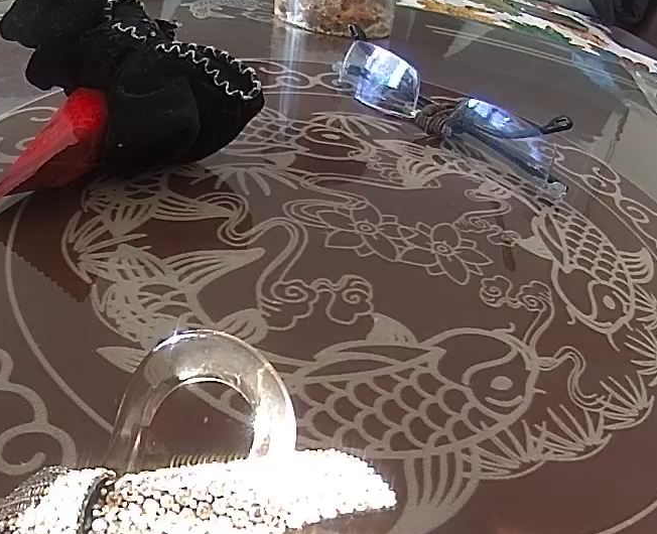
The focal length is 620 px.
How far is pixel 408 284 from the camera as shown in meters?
0.19

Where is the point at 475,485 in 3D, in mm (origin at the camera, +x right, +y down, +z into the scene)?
(36, 49, 138)

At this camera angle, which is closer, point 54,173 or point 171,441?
point 171,441

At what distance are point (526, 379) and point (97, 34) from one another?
0.17 meters

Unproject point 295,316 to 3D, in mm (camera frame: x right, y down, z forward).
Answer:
(-9, 14, 170)

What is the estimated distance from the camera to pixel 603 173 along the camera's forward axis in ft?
1.02

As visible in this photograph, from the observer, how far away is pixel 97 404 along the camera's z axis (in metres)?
0.13

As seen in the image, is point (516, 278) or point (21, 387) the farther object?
point (516, 278)

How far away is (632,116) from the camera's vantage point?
0.42m

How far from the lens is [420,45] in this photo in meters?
0.41

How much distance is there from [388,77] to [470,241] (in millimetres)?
109

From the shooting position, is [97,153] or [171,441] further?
[97,153]

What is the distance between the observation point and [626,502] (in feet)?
0.47

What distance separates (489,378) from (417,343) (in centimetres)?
2.2

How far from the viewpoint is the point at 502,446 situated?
150 mm

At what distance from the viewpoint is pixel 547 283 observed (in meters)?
0.21

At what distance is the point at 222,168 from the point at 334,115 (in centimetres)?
7.9
